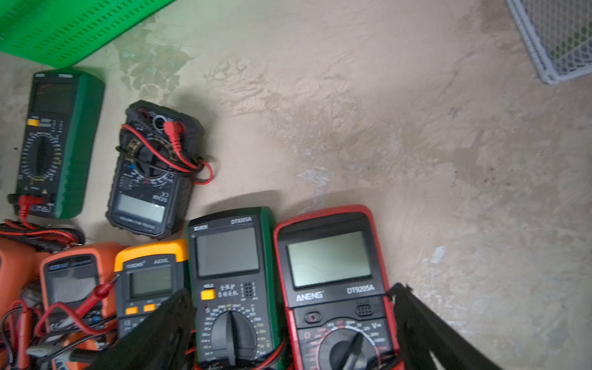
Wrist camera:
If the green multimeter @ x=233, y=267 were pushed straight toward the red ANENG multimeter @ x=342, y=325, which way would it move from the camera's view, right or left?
right
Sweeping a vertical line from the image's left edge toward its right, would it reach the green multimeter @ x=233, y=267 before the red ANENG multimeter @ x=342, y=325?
yes
